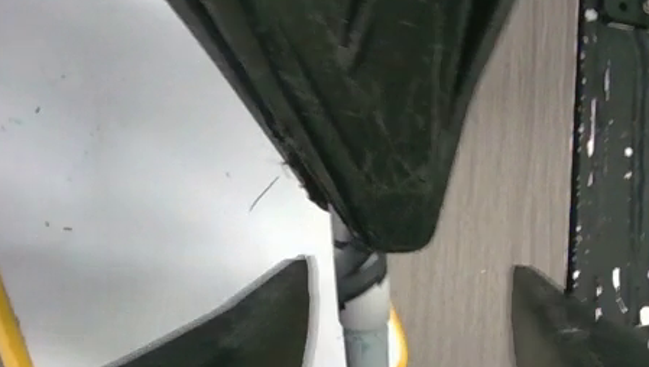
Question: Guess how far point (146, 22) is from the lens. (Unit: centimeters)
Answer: 29.1

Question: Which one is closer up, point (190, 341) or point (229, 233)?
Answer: point (190, 341)

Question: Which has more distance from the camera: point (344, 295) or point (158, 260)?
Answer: point (158, 260)

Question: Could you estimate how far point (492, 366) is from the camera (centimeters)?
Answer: 38.8

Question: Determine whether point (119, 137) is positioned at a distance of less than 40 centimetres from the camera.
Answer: Yes.

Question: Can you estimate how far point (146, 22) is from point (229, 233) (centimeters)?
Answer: 10.0

